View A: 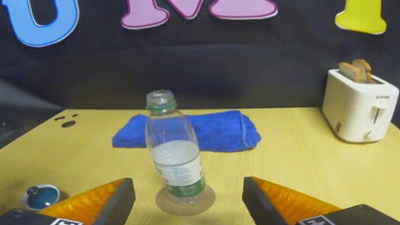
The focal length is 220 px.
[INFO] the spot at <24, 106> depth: 654 mm.
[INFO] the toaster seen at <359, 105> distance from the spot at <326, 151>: 142 mm.
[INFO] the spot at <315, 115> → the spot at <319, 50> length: 221 mm.
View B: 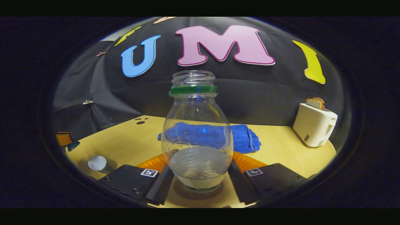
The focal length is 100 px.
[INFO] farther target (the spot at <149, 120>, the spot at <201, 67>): The spot at <149, 120>.
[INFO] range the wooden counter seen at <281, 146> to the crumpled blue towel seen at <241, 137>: 170 mm.
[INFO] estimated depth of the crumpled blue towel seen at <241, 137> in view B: 332 mm.
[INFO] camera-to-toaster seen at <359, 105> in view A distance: 368 mm.
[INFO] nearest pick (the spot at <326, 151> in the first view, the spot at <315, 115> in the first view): The spot at <326, 151> in the first view.
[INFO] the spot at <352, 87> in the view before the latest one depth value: 377 mm.
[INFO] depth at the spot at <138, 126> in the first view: 573 mm.
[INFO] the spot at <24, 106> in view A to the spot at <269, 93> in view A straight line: 911 mm.
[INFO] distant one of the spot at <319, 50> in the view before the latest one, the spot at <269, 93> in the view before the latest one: The spot at <269, 93> in the view before the latest one.
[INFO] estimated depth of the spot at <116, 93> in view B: 481 mm.
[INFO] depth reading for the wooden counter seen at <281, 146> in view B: 255 mm.
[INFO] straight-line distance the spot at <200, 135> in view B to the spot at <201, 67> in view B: 353 mm.
